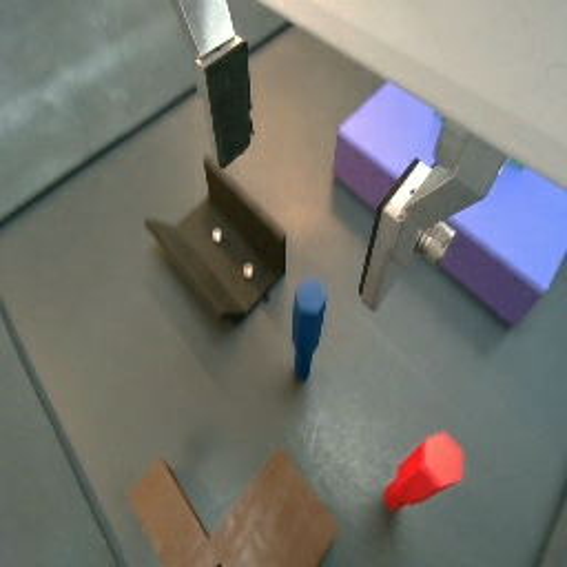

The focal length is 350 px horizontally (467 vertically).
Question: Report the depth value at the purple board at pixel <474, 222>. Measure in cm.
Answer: Its depth is about 32.6 cm.

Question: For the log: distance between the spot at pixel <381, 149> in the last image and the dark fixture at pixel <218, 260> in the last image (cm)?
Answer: Close to 19.7 cm.

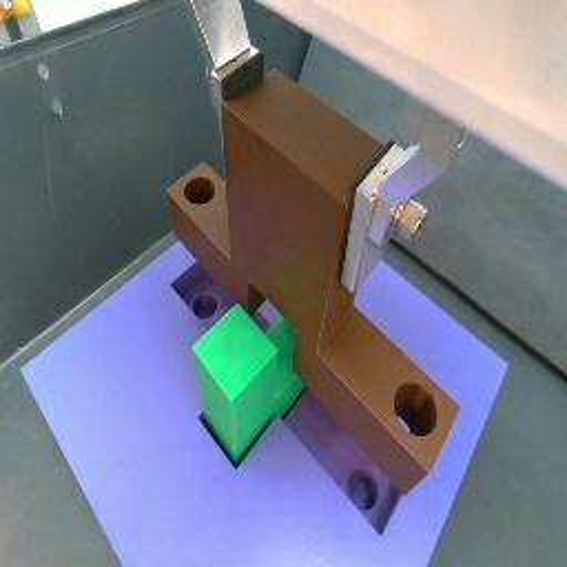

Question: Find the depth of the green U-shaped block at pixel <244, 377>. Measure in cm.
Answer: 16.0 cm from the camera.

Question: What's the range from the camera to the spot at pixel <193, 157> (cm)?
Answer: I'd estimate 35.4 cm.

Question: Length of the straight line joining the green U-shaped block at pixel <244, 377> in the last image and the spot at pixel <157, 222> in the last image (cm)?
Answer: That's roughly 22.5 cm.

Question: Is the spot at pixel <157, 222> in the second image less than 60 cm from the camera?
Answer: Yep.

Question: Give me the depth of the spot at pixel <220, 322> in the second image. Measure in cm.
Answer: Estimated at 17.4 cm.

